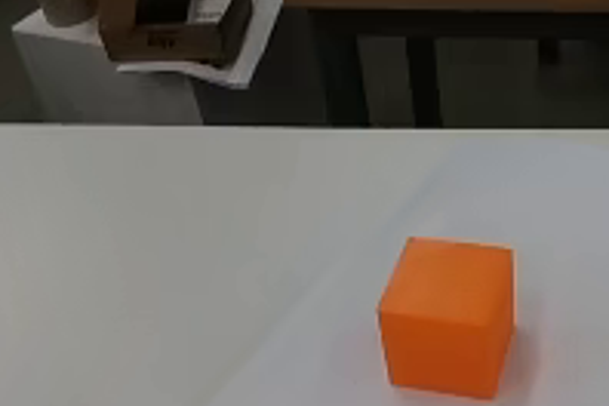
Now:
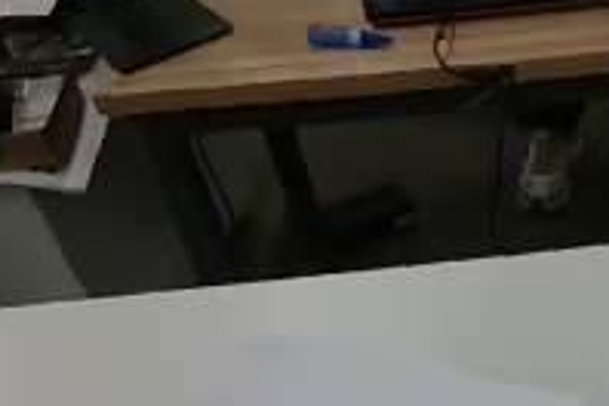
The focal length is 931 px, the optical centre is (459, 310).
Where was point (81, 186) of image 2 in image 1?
[244, 83]
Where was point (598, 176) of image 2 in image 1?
out of view
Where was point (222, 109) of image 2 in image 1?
[398, 12]
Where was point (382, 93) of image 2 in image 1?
[553, 12]
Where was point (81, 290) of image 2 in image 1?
hidden
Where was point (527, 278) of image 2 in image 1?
out of view
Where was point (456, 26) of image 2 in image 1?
out of view
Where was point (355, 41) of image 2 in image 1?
out of view
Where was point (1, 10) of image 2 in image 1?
out of view
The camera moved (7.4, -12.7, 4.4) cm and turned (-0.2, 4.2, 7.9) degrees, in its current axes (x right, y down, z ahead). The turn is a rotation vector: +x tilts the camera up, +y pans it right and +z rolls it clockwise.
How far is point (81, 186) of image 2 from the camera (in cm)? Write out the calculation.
Match in image 1: (244, 83)
Lens distortion: small
Without the rotation = (244, 83) rotated by (0.2, -4.2, -7.9) degrees = (140, 112)
Disparity in y = 112 − 186 = -74 px
Pixels from centre = 112 − 310 = -198 px
Depth = (focal length × move down − pixels from centre × move ahead) / disparity = (931 × (-12.7) − (-198) × 4.4) / (-74) = (-11823.7 − (-871.2)) / (-74) = -10952.5 / (-74) = 148.0 cm
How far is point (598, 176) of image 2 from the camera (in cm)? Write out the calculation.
Match in image 1: out of view, so can't triangulate
Estimated depth ≈ 215.0 cm
